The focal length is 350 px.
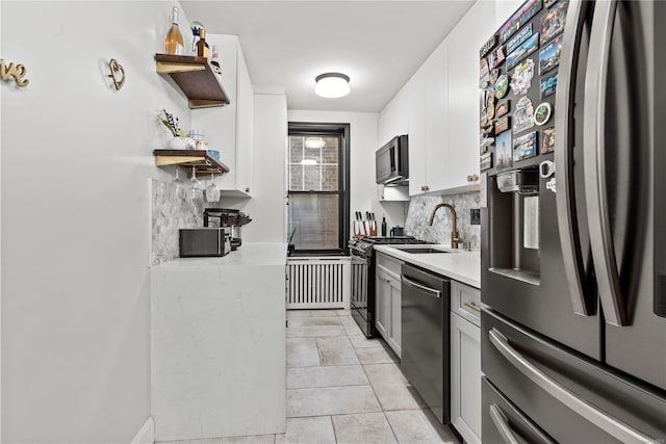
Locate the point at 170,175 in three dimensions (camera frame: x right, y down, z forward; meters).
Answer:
(-0.97, -0.28, 2.08)

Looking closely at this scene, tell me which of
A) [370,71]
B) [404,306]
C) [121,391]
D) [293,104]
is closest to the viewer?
[121,391]

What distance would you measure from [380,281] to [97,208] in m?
2.38

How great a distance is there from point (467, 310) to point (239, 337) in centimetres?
112

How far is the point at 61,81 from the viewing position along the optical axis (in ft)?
3.58

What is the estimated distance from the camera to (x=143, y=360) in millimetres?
1650

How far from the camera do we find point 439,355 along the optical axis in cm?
180

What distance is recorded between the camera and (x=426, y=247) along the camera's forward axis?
3.10 metres

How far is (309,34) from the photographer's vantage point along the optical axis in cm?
260

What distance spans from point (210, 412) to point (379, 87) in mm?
3201

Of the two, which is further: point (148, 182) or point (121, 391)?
point (148, 182)

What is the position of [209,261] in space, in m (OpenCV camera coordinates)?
(-0.71, 0.23, 2.01)

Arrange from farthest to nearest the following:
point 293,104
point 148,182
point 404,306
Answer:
point 293,104 > point 404,306 > point 148,182

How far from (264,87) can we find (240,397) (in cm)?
300

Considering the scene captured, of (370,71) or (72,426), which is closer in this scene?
(72,426)

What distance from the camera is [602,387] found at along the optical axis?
70cm

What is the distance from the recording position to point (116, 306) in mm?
1403

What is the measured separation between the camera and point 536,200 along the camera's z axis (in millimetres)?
1019

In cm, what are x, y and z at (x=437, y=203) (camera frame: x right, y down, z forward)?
(100, -18, 336)

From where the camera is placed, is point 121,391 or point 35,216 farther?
point 121,391

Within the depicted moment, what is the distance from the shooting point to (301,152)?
4609mm

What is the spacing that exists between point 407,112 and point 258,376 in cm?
265

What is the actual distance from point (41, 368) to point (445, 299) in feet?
5.24
